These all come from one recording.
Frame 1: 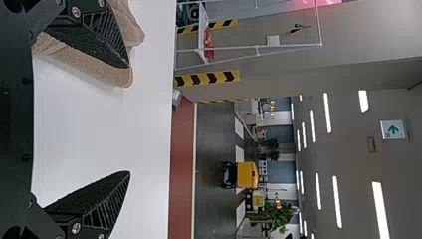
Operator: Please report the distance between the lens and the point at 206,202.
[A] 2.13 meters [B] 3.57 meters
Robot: [B]
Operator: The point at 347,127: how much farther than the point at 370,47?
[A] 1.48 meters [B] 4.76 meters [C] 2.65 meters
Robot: [C]
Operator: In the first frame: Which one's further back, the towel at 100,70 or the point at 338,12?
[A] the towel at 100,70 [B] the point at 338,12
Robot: [B]
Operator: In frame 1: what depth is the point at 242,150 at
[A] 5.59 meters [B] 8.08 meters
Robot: [B]
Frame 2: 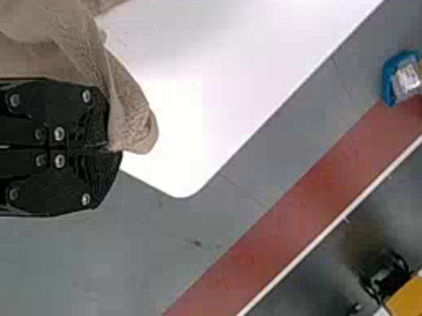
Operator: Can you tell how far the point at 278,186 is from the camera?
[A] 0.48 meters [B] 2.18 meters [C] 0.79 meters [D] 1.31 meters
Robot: [B]
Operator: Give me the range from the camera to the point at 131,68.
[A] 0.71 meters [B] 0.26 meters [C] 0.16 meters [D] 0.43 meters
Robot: [D]
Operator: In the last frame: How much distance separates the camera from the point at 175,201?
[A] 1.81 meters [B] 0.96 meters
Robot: [A]
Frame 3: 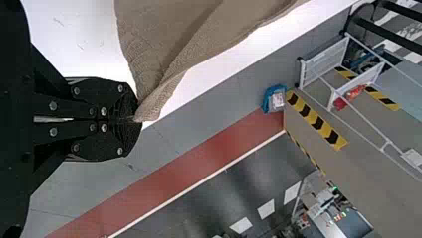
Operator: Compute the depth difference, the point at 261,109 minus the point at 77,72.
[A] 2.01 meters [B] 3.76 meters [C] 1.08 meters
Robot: [A]
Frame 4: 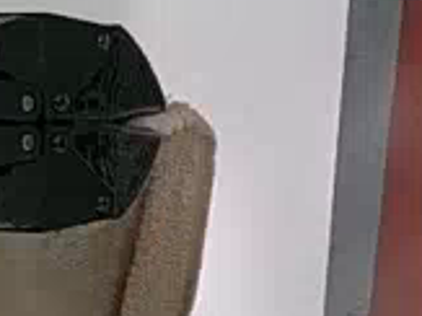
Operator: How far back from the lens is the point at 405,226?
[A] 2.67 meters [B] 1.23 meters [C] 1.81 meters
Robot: [A]
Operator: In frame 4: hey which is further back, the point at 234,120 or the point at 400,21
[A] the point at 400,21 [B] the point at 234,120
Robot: [A]
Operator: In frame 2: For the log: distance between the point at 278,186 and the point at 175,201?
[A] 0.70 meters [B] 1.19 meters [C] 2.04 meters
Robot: [A]
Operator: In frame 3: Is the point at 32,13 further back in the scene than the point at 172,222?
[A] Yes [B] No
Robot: [B]
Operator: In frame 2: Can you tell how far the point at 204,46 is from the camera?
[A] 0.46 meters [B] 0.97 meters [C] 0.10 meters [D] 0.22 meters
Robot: [A]
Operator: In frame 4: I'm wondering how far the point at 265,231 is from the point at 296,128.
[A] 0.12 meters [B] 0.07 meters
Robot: [A]
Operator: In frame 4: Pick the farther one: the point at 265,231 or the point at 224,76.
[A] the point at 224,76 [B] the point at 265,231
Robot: [B]
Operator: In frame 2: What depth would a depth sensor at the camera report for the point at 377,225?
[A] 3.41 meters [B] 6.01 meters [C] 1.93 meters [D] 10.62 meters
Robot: [A]
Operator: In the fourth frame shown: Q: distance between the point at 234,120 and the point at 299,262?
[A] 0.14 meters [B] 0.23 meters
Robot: [B]
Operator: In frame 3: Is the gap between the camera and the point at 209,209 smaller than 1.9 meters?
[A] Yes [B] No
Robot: [B]
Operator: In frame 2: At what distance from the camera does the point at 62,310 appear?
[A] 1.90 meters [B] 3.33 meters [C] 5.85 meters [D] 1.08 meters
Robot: [A]
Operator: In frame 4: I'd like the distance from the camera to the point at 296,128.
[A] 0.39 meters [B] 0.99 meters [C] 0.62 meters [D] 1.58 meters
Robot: [C]
